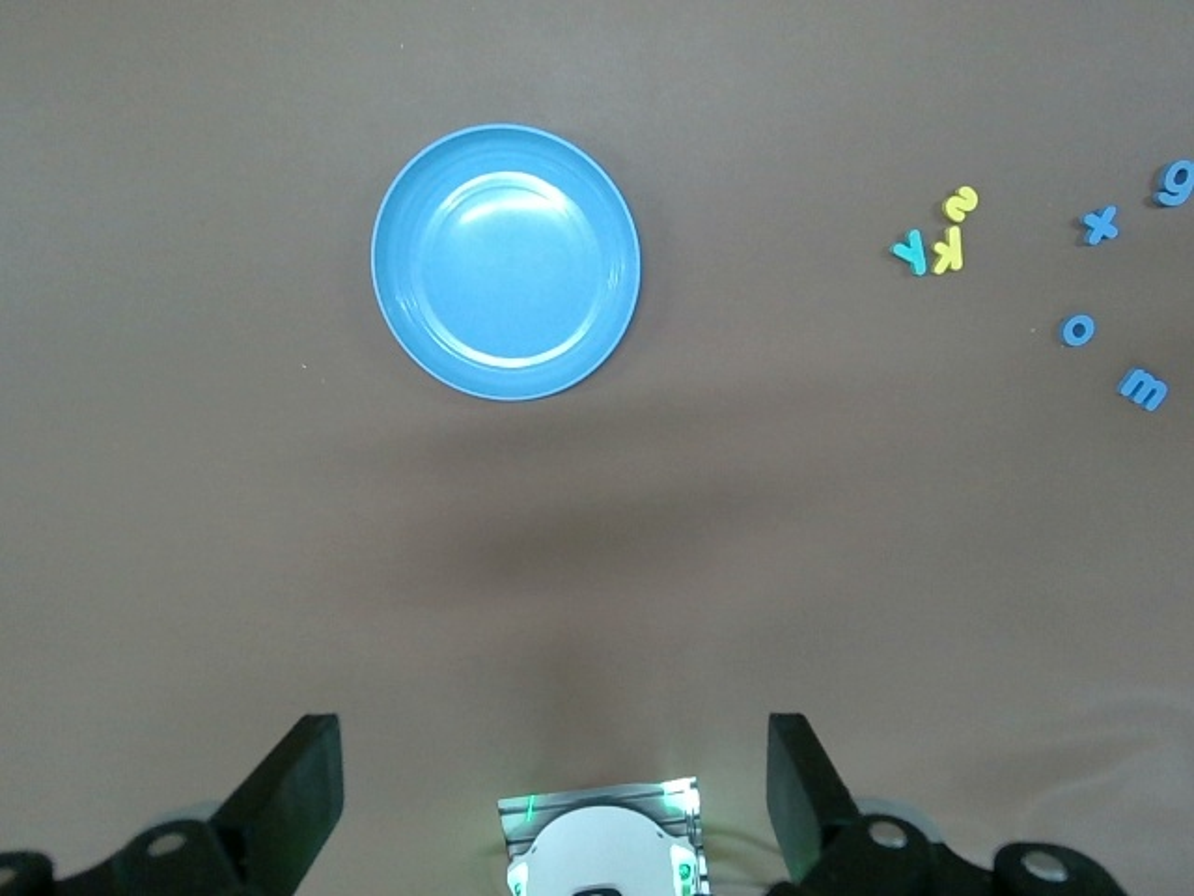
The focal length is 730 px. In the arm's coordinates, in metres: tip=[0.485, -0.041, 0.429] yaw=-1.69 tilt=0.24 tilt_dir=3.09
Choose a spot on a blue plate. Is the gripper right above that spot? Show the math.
Blue plate: at (508, 271)
Going straight down, the gripper lands at: (579, 364)
Error right in the image ≈ -0.052 m
Error up in the image ≈ 0.070 m
Image right, in the arm's axes = (cos(yaw), sin(yaw)) = (cos(-1.69), sin(-1.69)) = (-0.119, -0.993)
Image up, in the arm's axes = (-sin(yaw), cos(yaw)) = (0.993, -0.119)
Move = error right × image right + error up × image up = -0.052 × (-0.119, -0.993) + 0.070 × (0.993, -0.119) = (0.076, 0.043) m
New position = tip + move = (0.485, -0.041) + (0.076, 0.043) = (0.561, 0.002) m
Length of the move = √(0.076² + 0.043²) = 0.087 m
Lined up (within 0.02 m)? 0.087 ≥ 0.02, so no
